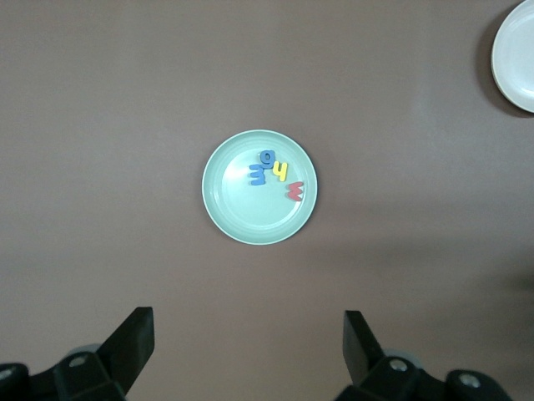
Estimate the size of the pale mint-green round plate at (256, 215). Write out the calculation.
Physical size ≈ 20.0 cm
Edges: (259, 129), (259, 244)
Size in the image = 244 − 129 = 115 px
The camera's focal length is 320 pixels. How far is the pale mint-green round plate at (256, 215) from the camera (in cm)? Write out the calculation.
Depth = focal length × physical size / size in the image = 320 × 20.0 / 115 = 55.7 cm
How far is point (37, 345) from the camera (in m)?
0.618
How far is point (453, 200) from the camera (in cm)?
58.4
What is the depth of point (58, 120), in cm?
58.3
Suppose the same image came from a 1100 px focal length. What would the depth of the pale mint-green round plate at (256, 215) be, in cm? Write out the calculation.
Depth = focal length × physical size / size in the image = 1100 × 20.0 / 115 = 191.3 cm
